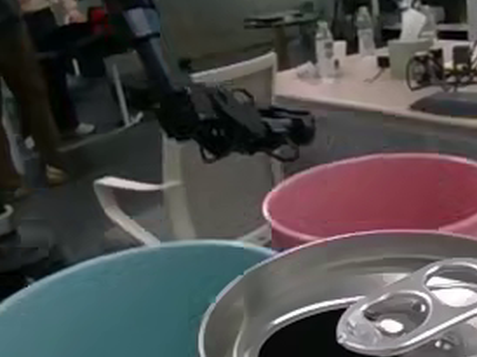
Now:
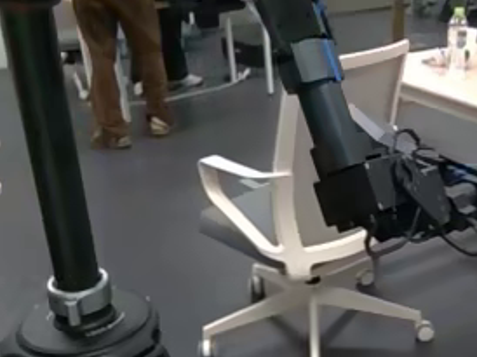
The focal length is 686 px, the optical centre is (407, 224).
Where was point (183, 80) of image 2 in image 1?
[75, 130]
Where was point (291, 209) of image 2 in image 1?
[186, 215]
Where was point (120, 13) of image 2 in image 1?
[2, 65]
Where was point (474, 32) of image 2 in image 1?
[342, 44]
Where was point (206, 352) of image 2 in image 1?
out of view
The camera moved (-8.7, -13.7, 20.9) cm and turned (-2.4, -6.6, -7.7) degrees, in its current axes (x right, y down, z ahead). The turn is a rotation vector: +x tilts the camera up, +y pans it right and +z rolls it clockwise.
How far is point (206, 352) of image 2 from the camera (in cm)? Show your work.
Same point in image 1: out of view, so can't triangulate
Depth ≈ 204.6 cm
